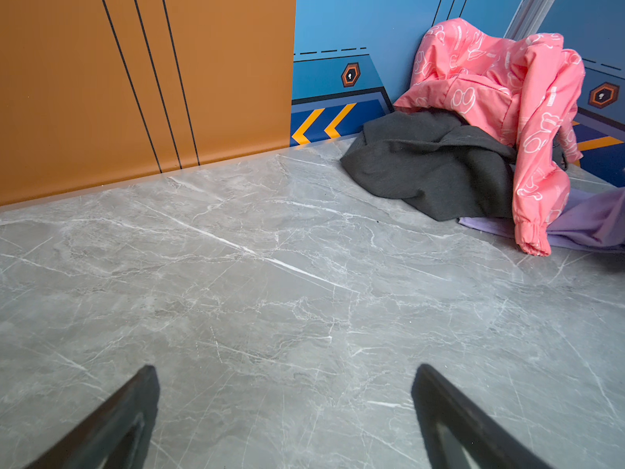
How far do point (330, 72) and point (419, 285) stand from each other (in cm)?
41.7

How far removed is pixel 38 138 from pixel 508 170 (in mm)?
718

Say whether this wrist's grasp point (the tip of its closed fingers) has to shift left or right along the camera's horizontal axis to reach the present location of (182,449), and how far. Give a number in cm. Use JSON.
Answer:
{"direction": "left", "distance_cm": 10.4}

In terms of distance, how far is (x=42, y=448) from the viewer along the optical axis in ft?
0.676

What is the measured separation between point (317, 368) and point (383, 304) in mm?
113

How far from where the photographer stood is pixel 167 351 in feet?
0.881

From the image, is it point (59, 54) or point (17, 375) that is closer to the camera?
point (17, 375)

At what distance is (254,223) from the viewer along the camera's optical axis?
40.1 centimetres

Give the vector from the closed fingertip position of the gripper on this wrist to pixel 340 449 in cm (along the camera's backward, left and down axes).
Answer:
(-14.5, -3.3, 12.9)

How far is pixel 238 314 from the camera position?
30.5 cm

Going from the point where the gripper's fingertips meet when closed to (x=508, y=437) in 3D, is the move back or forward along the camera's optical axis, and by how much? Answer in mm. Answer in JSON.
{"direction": "back", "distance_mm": 25}

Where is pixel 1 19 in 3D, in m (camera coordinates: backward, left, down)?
(-0.273, 0.370, -0.239)

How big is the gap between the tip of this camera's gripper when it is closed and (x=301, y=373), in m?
0.199

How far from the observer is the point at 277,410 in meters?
0.251

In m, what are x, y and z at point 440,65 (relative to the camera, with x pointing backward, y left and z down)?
(-0.556, -0.258, -0.323)

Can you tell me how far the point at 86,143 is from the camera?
395 mm

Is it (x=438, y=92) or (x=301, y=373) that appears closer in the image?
(x=301, y=373)

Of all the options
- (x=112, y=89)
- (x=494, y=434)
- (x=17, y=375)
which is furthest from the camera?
(x=112, y=89)

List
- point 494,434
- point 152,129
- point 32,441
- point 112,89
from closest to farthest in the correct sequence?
point 494,434 → point 32,441 → point 112,89 → point 152,129

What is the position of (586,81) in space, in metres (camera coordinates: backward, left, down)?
(-0.624, -0.590, -0.312)

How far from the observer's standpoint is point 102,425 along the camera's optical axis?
6.0 cm

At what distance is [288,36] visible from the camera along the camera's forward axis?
17.60 inches

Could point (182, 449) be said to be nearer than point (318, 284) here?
Yes

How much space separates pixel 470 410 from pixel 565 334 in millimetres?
373

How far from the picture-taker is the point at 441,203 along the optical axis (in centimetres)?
44.2

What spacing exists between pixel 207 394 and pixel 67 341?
165mm

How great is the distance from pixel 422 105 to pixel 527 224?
0.299 metres
